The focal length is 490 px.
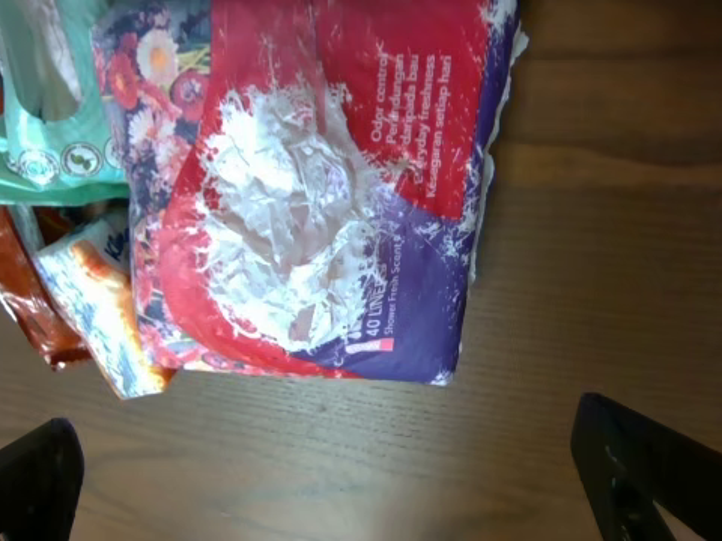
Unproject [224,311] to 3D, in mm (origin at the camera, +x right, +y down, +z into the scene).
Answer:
(-44, 13, 153)

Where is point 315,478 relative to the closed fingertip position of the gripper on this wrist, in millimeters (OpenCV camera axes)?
(-17, 86, 187)

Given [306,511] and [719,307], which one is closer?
[719,307]

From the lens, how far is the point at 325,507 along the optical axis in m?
0.29

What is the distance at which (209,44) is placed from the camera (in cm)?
12.9

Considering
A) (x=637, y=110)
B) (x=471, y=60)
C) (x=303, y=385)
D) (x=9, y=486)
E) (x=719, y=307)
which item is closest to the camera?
(x=9, y=486)

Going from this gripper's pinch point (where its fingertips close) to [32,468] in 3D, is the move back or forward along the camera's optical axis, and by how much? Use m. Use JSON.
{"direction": "back", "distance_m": 0.023}

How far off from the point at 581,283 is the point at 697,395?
7.8 centimetres

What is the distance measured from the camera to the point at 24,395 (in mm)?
279

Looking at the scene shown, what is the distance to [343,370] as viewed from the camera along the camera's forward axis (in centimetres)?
16.2

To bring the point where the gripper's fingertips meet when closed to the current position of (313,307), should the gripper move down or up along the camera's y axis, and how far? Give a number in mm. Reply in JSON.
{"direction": "up", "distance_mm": 23}

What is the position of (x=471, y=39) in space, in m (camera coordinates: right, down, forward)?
(0.028, -0.059, 0.126)

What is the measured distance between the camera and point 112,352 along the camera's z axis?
18.8 cm

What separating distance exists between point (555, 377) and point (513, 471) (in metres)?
0.06

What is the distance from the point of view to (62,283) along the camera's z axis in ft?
0.59

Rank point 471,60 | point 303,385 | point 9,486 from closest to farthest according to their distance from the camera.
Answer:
point 9,486
point 471,60
point 303,385

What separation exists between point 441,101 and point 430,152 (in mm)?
13

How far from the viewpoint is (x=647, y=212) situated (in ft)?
0.65

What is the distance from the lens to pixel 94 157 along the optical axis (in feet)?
0.57

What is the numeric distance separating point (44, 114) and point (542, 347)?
223 mm

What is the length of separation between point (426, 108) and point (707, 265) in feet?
0.48

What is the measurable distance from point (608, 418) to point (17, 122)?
0.19m

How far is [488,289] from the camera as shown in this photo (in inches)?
8.59

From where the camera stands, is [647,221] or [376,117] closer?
[376,117]

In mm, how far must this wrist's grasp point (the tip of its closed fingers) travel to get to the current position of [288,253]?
67

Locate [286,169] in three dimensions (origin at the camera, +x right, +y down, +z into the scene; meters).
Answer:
(-0.021, -0.029, 0.137)

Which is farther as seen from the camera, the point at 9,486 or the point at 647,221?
the point at 647,221
